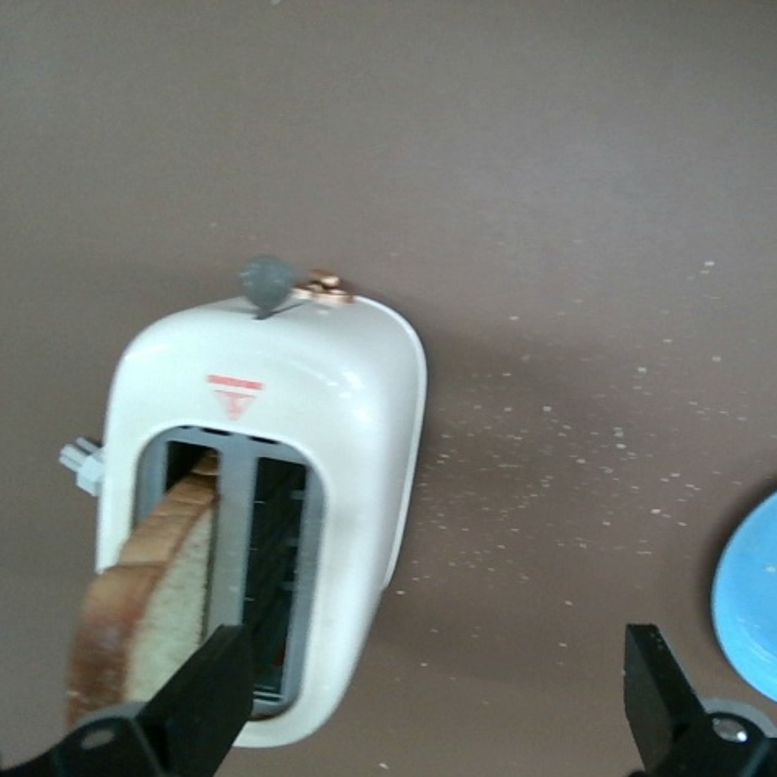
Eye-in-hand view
Q: Can you say whether moving the gripper left would take it toward the toaster?
A: yes
Q: Gripper should avoid the toaster. Up or down in the image?
A: down
